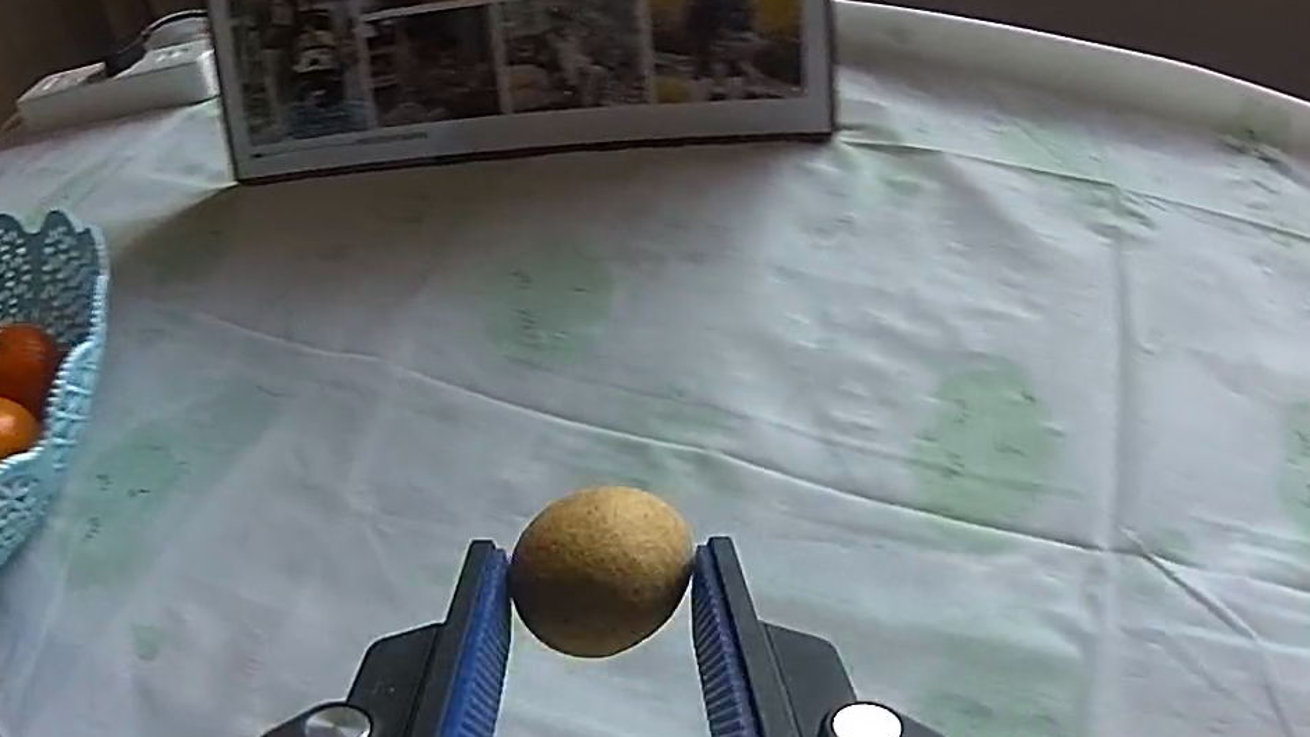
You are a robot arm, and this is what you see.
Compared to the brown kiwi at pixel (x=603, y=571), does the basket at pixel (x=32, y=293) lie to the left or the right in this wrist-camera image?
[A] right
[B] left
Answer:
[B]
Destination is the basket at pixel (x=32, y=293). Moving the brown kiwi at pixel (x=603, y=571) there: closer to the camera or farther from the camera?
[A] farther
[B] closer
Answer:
[A]
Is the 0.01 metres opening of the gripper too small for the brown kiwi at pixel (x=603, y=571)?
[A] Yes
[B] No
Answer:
[A]
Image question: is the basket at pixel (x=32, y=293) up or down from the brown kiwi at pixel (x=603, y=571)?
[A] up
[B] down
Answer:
[A]
